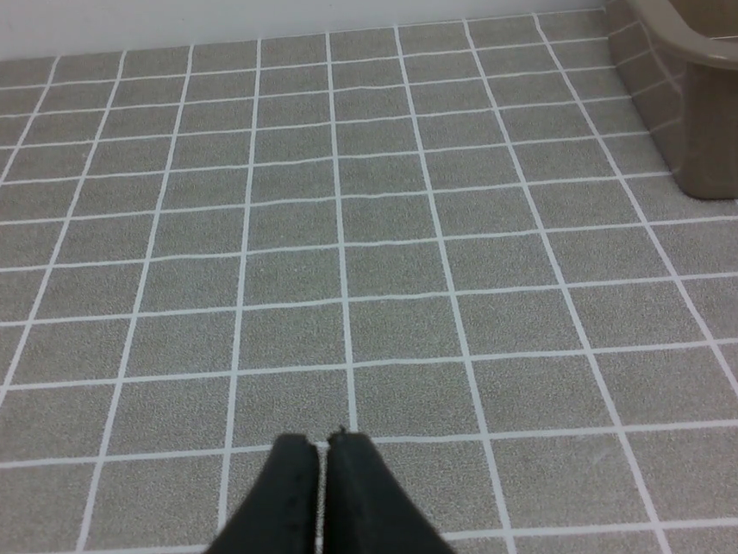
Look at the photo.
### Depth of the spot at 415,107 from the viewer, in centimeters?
I'd say 47.7cm.

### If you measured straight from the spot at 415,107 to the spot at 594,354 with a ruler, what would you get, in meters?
I get 0.214m.

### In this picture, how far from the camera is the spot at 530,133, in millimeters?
450mm or so.

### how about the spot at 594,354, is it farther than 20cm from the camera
Yes.

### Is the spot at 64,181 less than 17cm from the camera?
No.

